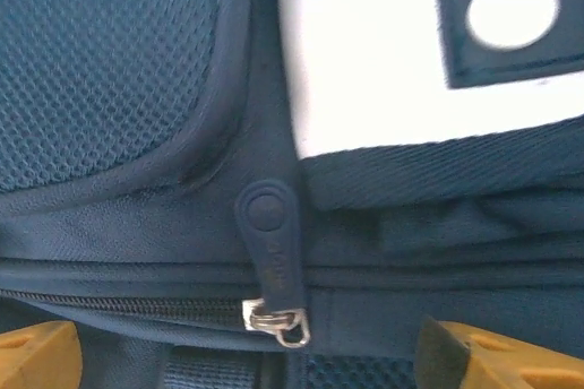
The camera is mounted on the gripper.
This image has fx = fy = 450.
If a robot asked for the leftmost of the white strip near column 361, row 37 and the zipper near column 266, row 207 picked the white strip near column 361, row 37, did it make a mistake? yes
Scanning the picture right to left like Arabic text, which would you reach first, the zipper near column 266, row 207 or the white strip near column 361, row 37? the white strip
